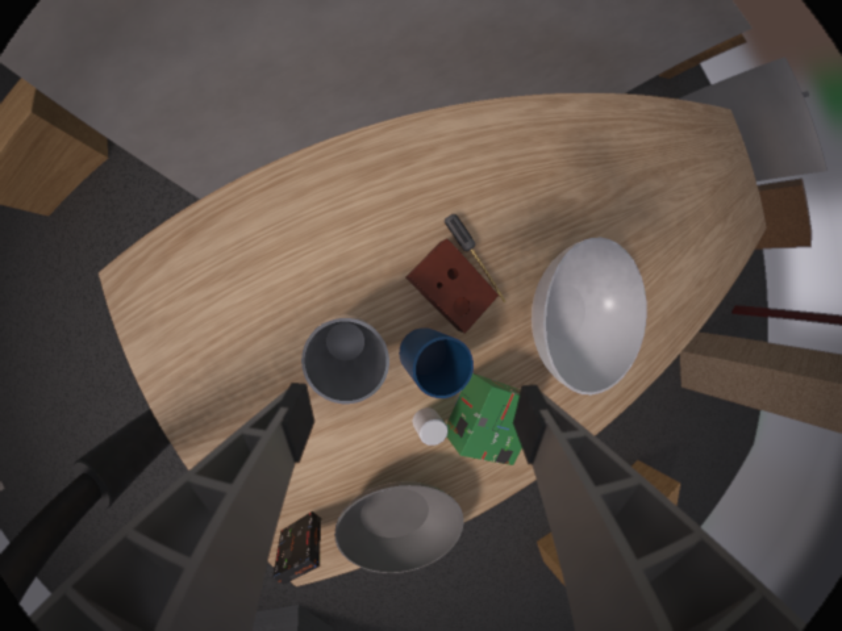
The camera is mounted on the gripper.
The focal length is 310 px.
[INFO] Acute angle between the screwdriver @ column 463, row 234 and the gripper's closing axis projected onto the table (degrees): 53
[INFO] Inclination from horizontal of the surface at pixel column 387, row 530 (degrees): 1
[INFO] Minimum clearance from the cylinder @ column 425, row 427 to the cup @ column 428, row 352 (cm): 3.9
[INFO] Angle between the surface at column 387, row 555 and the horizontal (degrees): 49
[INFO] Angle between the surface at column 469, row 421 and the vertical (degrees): 1
